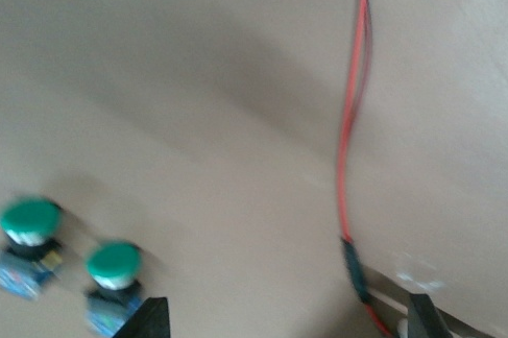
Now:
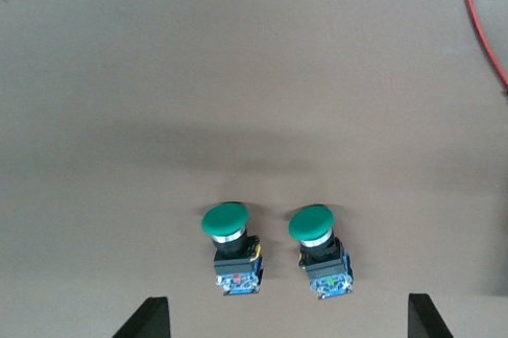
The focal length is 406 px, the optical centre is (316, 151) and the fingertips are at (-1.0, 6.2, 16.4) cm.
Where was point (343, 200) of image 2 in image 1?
[160, 253]
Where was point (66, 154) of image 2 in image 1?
out of view
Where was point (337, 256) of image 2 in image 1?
[122, 303]
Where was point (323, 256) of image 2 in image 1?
[110, 297]
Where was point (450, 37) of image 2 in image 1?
[314, 169]
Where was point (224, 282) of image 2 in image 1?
[3, 276]
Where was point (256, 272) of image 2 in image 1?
[38, 282]
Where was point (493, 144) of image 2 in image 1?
[315, 273]
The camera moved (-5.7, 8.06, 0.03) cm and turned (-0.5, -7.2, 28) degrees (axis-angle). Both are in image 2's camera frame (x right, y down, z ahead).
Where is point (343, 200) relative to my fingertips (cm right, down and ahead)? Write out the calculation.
Match in image 1: (160, 253)
Lens distortion: small
Corrected for the turn = (160, 253) rotated by (0.5, 7.2, -28) degrees = (277, 294)
Shift in y = 294 − 200 = 94 px
Pixels from centre = 294 − 151 = 143 px
Depth = (focal length × move down − pixels from centre × move ahead) ÷ shift = (406 × 8.06 − 143 × 0.03) ÷ 94 = (3272.36 − 4.29) ÷ 94 = 3268.07 ÷ 94 = 34.8 cm
Right of the camera = (x − centre x) × depth ÷ focal length = (343 − 316) × 34.8 ÷ 406 = 2.3 cm
Down from the camera = (y − centre y) × depth ÷ focal length = (200 − 151) × 34.8 ÷ 406 = 4.2 cm
From the fingertips = (right, down, depth) − fingertips = (2.3, 4.2, 34.8) − (-1.0, 6.2, 16.4) = (3.3, -2.0, 18.4) cm
Would closing now pinch that exact spot? no
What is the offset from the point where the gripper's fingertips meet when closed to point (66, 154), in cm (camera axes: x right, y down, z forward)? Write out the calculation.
Match in image 1: out of view, so can't triangulate
Estimated depth ≈ 33.0 cm
Right of the camera ≈ -20.6 cm
Down from the camera ≈ 0.3 cm
From the fingertips = (right, down, depth) − fingertips = (-20.6, 0.3, 33.0) − (-1.0, 6.2, 16.4) = (-19.6, -5.9, 16.6) cm
Would closing now pinch that exact spot? no
